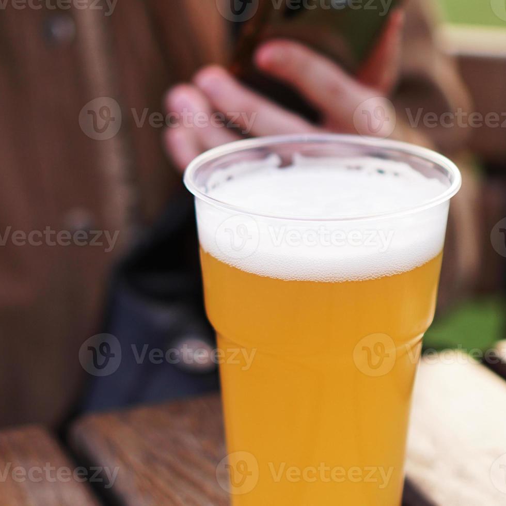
The longest side of the cup rim at [327, 139] is approximately 95 mm.
The picture puts the cup rim at [327, 139] at a depth of 436 mm.
